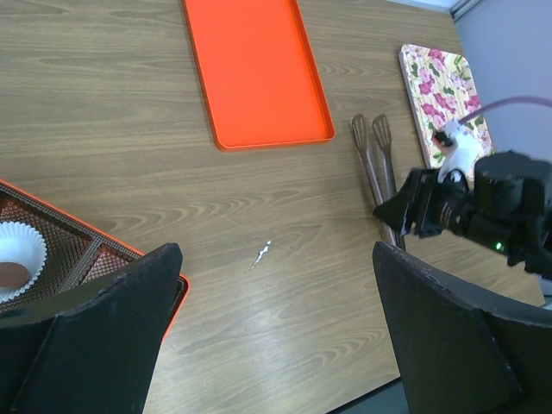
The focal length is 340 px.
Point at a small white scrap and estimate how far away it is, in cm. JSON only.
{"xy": [269, 241], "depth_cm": 47.3}
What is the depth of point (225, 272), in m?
0.437
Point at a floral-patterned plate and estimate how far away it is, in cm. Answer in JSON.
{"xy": [437, 75], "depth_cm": 72.5}
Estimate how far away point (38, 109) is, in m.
0.387
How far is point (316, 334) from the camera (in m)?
0.472
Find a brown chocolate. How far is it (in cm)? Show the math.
Location: (14, 275)
Edge pixels: (14, 263), (14, 287)
Span in the image = 287 - 263 = 24 px
True span ≈ 2.3 cm
Distance = focal length × true span / span in the image = 340 × 2.3 / 24 = 32.6 cm
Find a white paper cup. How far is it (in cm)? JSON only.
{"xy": [21, 243], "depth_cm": 33.2}
